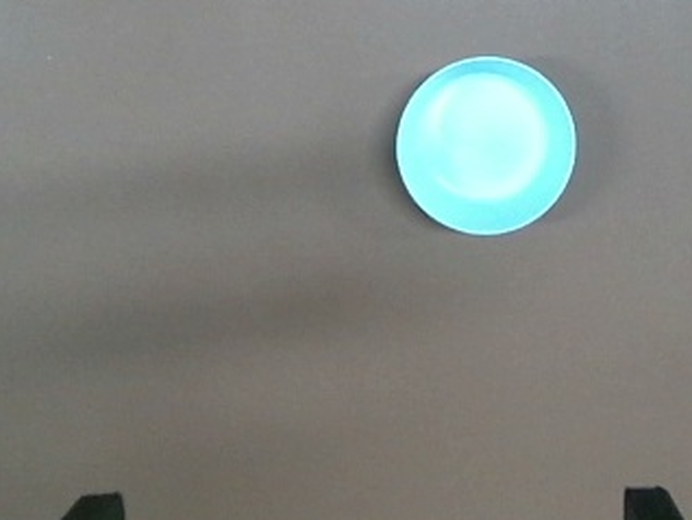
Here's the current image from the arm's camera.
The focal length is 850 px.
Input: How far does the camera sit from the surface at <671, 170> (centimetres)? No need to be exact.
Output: 58
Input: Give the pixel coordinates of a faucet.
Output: can't see any faucet
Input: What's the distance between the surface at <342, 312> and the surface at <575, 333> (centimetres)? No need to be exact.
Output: 18
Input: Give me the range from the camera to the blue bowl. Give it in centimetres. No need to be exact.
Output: 59
